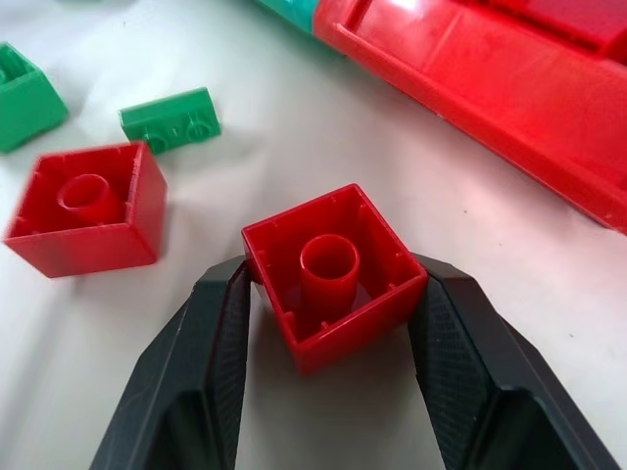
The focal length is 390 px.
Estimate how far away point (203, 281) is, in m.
0.077
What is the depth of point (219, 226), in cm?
12.7
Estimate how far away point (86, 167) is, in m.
0.113
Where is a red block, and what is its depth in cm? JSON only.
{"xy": [90, 212], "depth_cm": 10.2}
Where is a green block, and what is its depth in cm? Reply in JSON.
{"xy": [179, 119], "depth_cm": 13.5}
